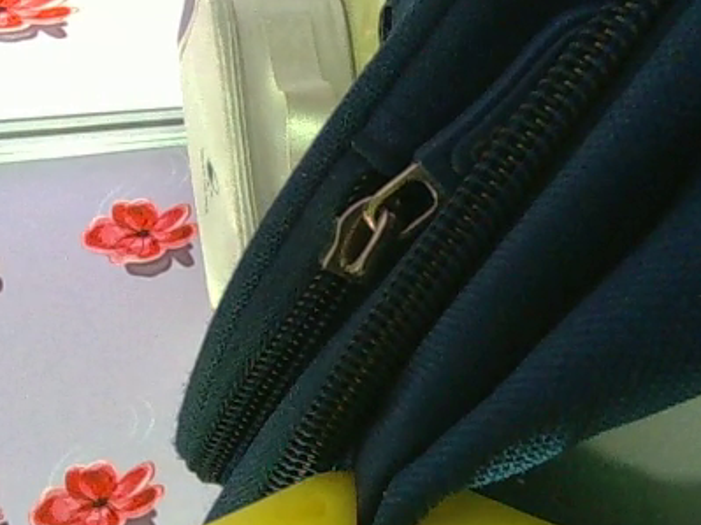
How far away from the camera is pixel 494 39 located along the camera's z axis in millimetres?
94

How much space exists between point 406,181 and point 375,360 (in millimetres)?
25

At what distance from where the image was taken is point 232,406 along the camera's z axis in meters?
0.105

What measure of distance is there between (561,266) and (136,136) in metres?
0.734

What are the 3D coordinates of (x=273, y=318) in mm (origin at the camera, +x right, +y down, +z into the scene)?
(-11, 8, 102)

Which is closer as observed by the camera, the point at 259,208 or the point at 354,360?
the point at 354,360

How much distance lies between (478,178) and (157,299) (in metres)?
0.687

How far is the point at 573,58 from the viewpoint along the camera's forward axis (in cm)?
7.9

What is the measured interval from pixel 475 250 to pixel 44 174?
2.414ft

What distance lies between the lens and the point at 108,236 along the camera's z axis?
2.403ft

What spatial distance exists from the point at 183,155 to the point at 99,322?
207mm

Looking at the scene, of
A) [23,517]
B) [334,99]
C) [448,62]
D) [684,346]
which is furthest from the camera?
[23,517]

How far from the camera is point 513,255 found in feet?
0.256

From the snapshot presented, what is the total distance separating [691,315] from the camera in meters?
0.067

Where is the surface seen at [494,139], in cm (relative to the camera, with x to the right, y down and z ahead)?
(1.8, -1.5, 8.4)

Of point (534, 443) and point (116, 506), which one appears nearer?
point (534, 443)

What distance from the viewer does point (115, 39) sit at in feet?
1.986

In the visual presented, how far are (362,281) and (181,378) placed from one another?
2.165 feet

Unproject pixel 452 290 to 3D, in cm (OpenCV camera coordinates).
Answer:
(1.2, 0.3, 8.4)

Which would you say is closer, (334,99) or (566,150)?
(566,150)

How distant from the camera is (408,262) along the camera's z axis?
86 mm

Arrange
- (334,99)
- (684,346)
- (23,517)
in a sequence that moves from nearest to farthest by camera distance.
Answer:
1. (684,346)
2. (334,99)
3. (23,517)

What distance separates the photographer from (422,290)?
0.278 ft
